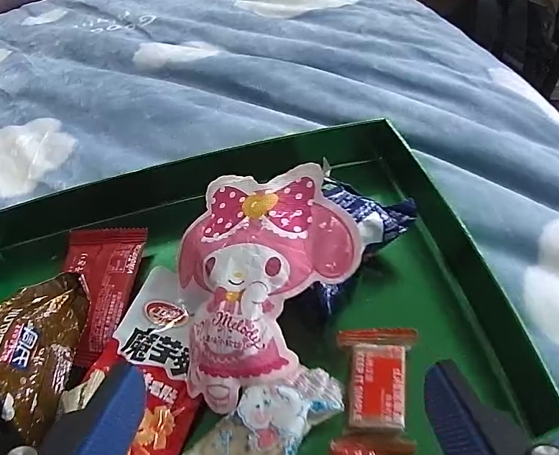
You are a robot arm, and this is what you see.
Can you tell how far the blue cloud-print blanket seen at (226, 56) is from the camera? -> That's 431 mm.
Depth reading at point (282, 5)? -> It's about 572 mm away.
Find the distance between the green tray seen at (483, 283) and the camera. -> Roughly 196 mm.
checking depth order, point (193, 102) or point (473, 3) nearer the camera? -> I'd say point (193, 102).
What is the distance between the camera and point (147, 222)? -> Roughly 280 mm.
